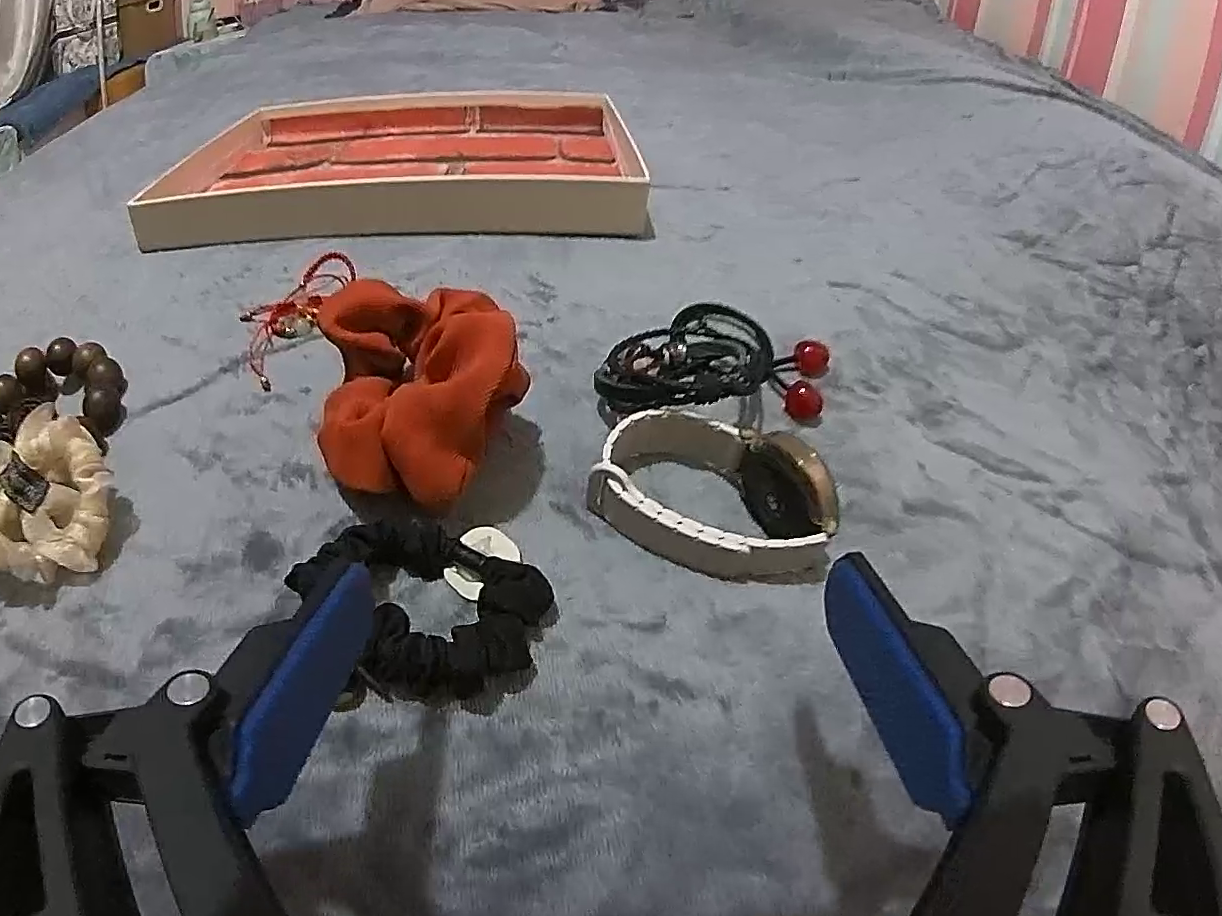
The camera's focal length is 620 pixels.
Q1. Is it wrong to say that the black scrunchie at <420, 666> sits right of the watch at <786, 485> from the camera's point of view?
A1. Yes.

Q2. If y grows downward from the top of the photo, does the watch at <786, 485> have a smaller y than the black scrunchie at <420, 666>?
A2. Yes.

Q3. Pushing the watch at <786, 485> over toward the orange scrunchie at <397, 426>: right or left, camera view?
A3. Left.

